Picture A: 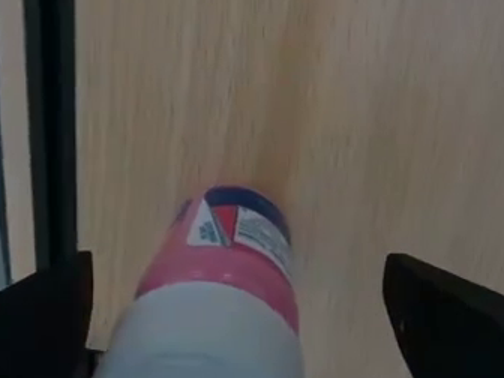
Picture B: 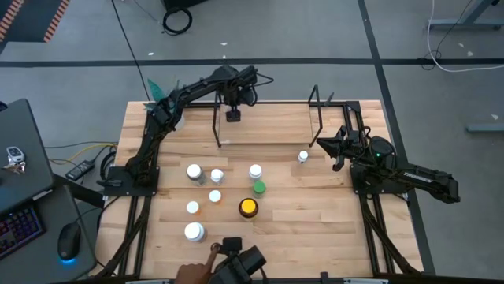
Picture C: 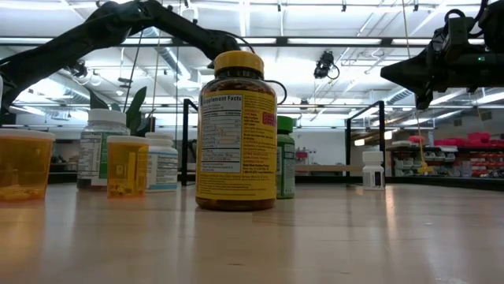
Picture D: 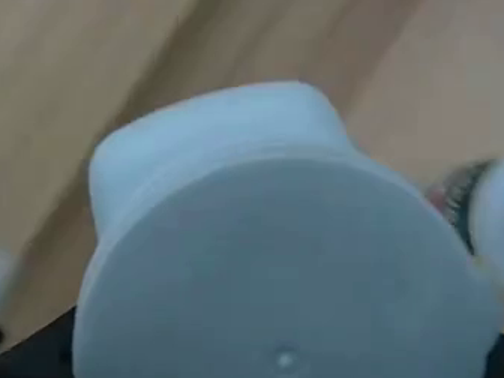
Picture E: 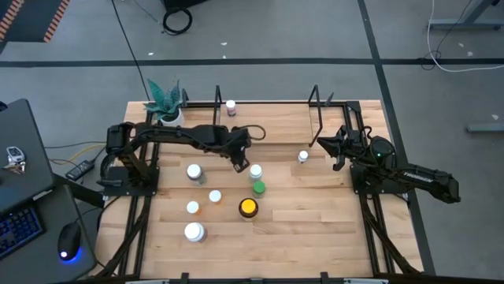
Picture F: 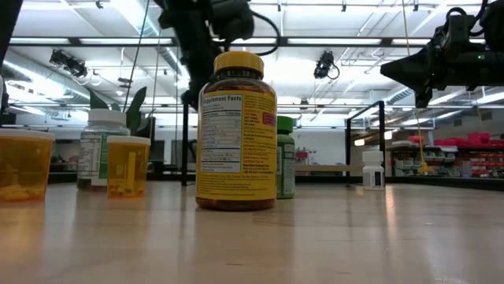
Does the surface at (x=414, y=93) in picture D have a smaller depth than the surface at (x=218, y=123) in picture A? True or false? False.
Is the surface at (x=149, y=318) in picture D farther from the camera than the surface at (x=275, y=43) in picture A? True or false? False.
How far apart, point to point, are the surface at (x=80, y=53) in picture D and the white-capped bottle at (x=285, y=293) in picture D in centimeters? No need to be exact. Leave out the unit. 14
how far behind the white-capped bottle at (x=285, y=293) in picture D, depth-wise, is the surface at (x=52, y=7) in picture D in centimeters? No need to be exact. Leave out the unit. 11
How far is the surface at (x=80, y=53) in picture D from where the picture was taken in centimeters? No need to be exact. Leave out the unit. 17
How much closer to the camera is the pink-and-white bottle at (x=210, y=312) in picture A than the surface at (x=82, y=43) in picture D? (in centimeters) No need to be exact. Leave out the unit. 9
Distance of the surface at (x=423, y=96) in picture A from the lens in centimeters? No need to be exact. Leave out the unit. 13
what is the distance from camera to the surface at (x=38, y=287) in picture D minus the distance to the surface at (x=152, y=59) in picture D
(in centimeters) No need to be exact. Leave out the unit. 3
